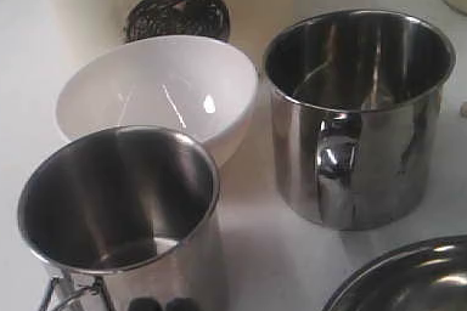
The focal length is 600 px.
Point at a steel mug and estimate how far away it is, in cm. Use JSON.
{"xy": [358, 77], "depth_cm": 31.9}
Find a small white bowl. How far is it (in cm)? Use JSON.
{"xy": [190, 85], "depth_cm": 36.8}
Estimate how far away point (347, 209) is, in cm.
28.6
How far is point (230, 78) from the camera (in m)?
0.34
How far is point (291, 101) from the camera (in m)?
0.26
